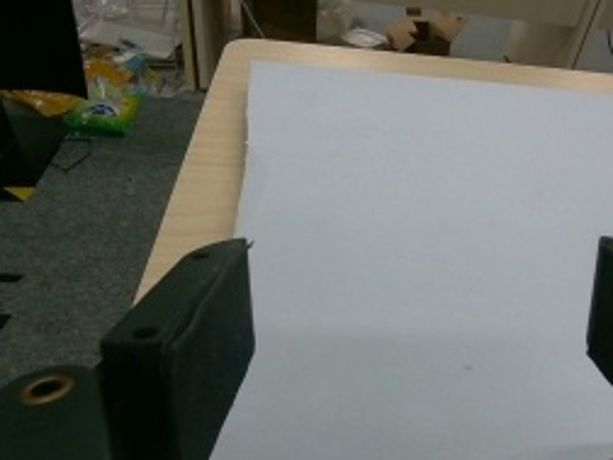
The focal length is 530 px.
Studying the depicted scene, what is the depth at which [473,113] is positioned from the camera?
1.141 ft

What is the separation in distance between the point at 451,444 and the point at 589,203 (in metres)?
0.176

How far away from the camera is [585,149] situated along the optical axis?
0.321 meters

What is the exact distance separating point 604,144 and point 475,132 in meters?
0.088

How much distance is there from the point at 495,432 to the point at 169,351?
0.478 feet

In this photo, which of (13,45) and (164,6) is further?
(164,6)

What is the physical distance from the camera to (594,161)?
310mm

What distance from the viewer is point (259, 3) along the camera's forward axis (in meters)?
1.767

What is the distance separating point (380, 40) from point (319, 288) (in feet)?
6.819

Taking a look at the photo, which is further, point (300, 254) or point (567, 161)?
point (567, 161)

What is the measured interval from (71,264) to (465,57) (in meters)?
1.710

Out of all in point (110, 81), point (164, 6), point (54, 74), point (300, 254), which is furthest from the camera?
point (164, 6)

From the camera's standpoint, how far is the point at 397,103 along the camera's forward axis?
352 millimetres

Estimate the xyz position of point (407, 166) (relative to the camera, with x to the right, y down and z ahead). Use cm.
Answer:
(5.8, -3.6, 29.6)

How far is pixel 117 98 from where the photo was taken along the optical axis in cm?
161.5

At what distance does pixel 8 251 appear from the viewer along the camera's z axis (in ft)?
3.984

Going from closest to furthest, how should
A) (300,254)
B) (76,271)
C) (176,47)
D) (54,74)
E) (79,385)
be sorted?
(79,385) → (300,254) → (76,271) → (54,74) → (176,47)

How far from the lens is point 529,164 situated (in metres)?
0.305

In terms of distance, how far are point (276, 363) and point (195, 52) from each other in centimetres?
164.6

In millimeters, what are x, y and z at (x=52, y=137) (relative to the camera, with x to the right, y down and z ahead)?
(-659, -243, 1491)

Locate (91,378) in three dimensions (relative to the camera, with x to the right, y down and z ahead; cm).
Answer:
(-2.6, 1.8, 6.9)

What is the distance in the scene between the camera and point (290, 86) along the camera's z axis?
0.362 metres

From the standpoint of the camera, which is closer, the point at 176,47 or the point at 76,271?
the point at 76,271
